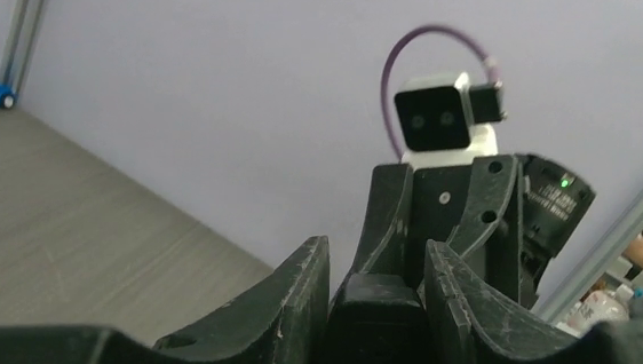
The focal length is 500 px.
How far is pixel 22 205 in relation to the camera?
0.747 meters

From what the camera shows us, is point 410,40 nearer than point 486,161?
No

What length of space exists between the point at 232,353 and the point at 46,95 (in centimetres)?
102.7

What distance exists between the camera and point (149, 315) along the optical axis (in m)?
0.683

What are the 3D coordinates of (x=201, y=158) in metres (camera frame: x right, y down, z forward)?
(-0.205, -0.041, 0.896)

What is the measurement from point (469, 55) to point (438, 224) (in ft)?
1.711

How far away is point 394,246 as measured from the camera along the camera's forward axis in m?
0.242

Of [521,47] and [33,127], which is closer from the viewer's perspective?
[521,47]

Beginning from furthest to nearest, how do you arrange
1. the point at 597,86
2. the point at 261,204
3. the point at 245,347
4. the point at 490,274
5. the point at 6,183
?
the point at 261,204, the point at 6,183, the point at 597,86, the point at 490,274, the point at 245,347

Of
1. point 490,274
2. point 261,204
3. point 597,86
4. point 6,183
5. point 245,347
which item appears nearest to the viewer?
point 245,347

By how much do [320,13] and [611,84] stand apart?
0.441 metres

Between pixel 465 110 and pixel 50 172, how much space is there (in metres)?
0.755

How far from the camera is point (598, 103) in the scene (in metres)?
0.673

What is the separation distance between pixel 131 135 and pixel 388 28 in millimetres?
498

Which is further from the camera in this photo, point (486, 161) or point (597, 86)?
point (597, 86)

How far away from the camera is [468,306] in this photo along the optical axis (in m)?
0.089

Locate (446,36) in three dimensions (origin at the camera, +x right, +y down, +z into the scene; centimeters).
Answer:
(18.5, -21.5, 71.2)

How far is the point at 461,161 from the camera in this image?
0.279 m

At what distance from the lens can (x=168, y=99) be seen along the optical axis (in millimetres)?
881

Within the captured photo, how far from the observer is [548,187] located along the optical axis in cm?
30.5

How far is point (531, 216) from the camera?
30.4 cm

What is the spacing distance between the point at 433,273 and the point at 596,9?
68.4 centimetres

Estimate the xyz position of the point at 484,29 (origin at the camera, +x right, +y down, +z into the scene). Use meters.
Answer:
(0.237, -0.222, 0.693)
